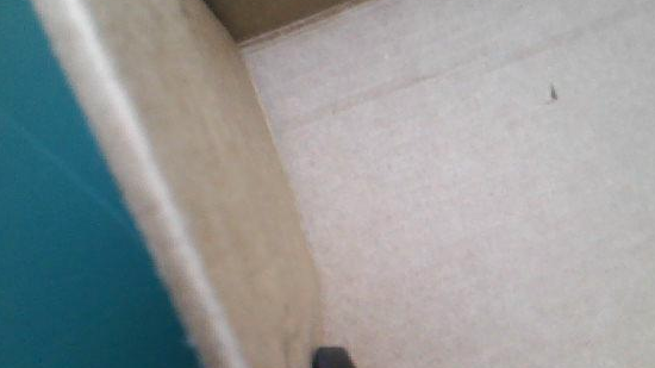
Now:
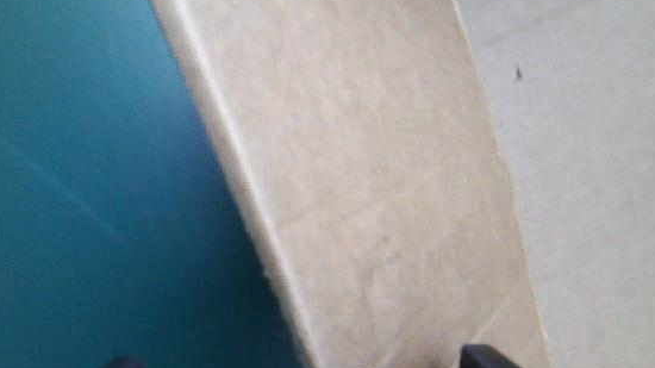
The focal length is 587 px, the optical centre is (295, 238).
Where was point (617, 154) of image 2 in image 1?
out of view
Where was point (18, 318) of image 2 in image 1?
[24, 321]
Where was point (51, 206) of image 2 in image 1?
[62, 202]
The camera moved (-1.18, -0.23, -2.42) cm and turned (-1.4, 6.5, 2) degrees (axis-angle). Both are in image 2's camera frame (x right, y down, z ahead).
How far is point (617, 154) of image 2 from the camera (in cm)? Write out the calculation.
Match in image 1: out of view, so can't triangulate
Depth ≈ 20.4 cm
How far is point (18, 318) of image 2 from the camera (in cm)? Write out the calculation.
Match in image 1: (24, 321)
Lens distortion: small
Without the rotation = (24, 321) rotated by (1.4, -6.5, -2) degrees = (-57, 322)
Shift in x = -57 - 18 = -75 px
Pixels from centre = -57 - 295 = -352 px
Depth = (focal length * move right - pixels from centre * move ahead) / shift = (587 * (-1.18) - (-352) * (-2.42)) / (-75) = (-692.66 - 851.84) / (-75) = -1544.5 / (-75) = 20.6 cm
